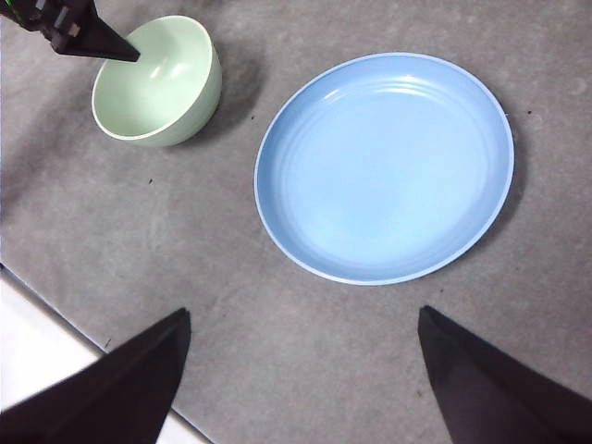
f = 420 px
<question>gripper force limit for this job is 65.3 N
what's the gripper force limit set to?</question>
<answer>65.3 N</answer>
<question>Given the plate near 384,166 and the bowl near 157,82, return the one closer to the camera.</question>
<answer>the plate</answer>
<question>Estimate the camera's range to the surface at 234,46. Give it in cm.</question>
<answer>45.7 cm</answer>
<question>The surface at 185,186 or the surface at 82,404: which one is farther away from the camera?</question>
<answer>the surface at 185,186</answer>
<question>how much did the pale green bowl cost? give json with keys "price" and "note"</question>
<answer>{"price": null, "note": "can't tell the price from a photo"}</answer>
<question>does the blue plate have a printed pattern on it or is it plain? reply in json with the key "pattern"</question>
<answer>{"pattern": "plain"}</answer>
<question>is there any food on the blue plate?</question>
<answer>no, it's empty</answer>
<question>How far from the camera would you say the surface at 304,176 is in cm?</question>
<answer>36.4 cm</answer>
